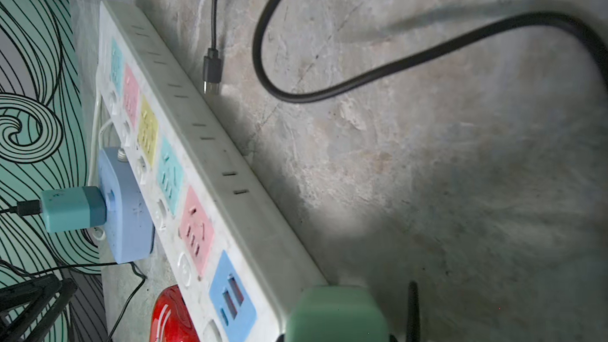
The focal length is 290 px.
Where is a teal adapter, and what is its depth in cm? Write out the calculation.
Position in the image: (74, 209)
Opposite edges: (70, 187), (76, 229)
Apparent span = √((76 − 70)² + (229 − 187)²) = 42 px
True span ≈ 4.4 cm
Distance = focal length × true span / apparent span = 290 × 4.4 / 42 = 30.4 cm
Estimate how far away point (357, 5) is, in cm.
10.9
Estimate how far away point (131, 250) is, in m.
0.298
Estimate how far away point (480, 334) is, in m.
0.089
